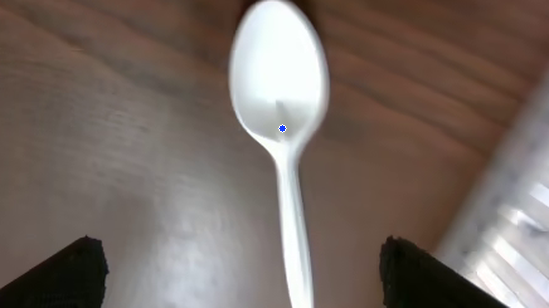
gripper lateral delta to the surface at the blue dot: right 2 cm
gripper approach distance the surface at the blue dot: 8 cm
